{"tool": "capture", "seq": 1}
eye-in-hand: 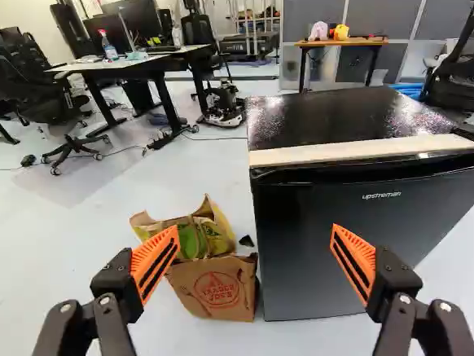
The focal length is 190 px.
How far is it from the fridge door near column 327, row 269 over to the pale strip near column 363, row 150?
Looks like 33.4 cm.
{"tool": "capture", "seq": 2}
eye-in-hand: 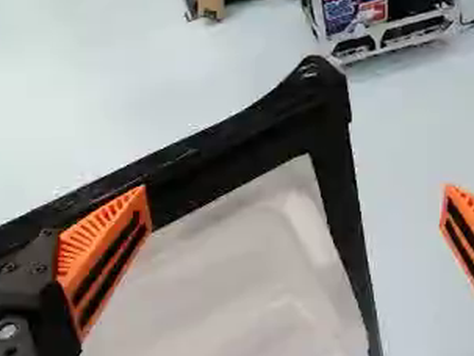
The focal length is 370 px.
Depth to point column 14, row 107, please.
The camera is 202.1 cm from point column 14, row 107.
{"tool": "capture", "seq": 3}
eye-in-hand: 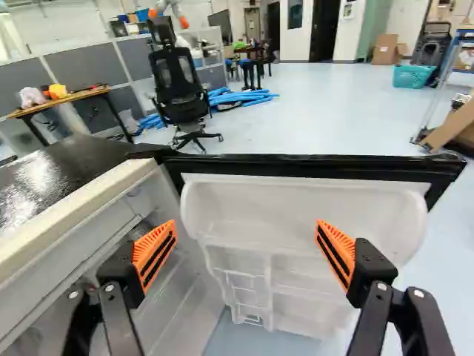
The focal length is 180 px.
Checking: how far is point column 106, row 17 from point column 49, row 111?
Estimated: 557.3 cm.
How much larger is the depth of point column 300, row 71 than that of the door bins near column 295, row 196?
It's 484.3 cm farther away.
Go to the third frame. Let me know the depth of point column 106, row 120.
Around 250.6 cm.
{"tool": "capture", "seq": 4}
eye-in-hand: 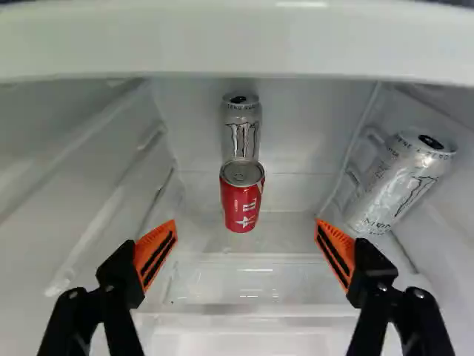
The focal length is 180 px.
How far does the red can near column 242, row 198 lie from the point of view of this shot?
That's 21.1 cm.
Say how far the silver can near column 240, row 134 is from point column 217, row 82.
9.4 cm
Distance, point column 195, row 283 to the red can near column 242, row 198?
That's roughly 29.2 cm.
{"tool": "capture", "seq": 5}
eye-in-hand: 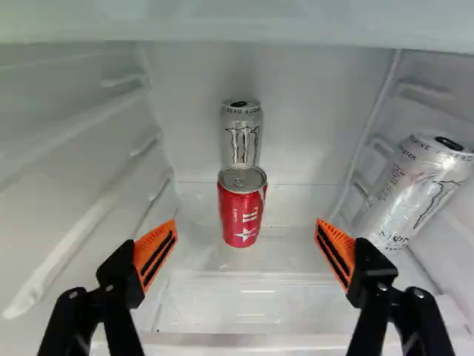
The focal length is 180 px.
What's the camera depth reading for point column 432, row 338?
It's about 7.6 cm away.
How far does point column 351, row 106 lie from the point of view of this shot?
The depth is 28.7 cm.
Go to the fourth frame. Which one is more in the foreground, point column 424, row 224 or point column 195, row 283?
point column 424, row 224
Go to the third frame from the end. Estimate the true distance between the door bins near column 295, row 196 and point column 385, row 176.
Somewhere around 12.4 cm.
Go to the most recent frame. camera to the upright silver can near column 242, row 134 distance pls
Around 24.3 cm.
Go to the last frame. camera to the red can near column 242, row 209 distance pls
Close to 18.8 cm.
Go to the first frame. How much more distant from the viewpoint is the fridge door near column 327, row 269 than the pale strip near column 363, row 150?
Approximately 16.1 cm.
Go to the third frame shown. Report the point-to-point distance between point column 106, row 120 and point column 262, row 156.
Estimated: 311.2 cm.
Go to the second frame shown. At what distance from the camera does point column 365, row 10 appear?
Somewhere near 126.7 cm.
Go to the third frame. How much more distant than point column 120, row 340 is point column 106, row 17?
Point column 106, row 17 is 514.8 cm farther back.
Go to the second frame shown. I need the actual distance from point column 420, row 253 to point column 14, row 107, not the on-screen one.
Best guess: 199.2 cm.
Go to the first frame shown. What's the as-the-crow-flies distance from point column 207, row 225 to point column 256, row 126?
Roughly 61.9 cm in a straight line.
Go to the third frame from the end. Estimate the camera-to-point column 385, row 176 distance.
Roughly 24.1 cm from the viewpoint.
